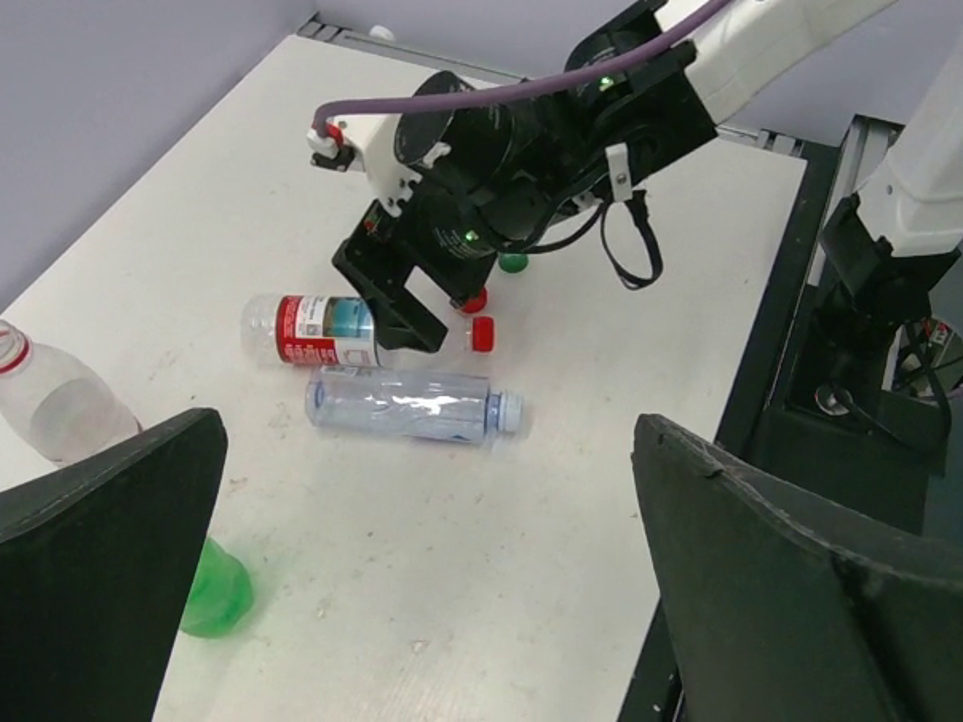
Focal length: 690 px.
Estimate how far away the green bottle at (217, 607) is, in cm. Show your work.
Actual span ~ 6.0 cm
Endpoints: (209, 637), (233, 557)
Apparent span = sqrt((233 - 209)**2 + (637 - 557)**2) = 84 px
Distance from the camera = focal length * actual span / apparent span = 690 * 6.0 / 84 = 49.3 cm
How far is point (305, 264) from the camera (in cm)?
72.6
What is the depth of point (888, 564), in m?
0.070
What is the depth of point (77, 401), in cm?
45.9
